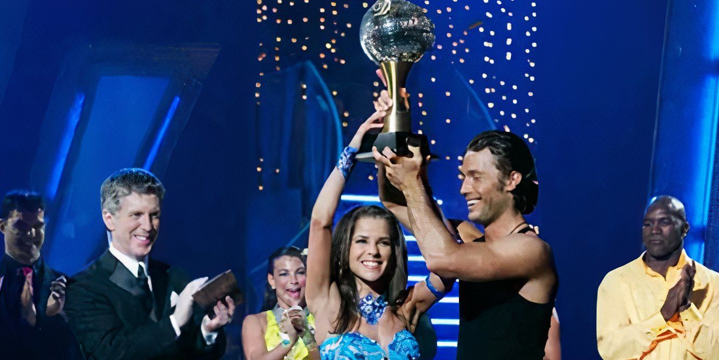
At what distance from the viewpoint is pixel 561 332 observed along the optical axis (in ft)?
35.5

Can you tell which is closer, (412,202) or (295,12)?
(412,202)

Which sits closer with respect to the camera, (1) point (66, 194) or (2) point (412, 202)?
(2) point (412, 202)

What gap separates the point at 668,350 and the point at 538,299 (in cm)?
388

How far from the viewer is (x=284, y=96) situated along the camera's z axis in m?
10.4

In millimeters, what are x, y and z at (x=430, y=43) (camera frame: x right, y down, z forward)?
(234, -452, 6012)

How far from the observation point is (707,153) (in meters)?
11.0

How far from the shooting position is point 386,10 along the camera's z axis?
234 inches

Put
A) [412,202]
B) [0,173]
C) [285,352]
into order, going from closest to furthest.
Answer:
[412,202] < [285,352] < [0,173]

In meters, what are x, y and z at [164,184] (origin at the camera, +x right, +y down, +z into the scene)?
(-1.09, 0.02, 10.11)

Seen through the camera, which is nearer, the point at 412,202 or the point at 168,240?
the point at 412,202

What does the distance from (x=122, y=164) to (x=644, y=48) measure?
10.8 ft

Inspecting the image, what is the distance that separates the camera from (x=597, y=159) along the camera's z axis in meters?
11.0

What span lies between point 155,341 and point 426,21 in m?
2.57

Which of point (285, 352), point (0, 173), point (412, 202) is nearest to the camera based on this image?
point (412, 202)

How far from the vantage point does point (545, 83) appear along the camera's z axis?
35.8 feet

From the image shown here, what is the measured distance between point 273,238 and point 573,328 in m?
1.96

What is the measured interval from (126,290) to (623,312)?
2.89 meters

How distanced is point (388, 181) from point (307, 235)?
404 cm

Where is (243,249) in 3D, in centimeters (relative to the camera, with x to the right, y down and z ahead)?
(-66, 39, 1022)

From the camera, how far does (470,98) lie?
35.7 feet

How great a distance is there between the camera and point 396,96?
5.86 metres

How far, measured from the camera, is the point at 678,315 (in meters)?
9.34
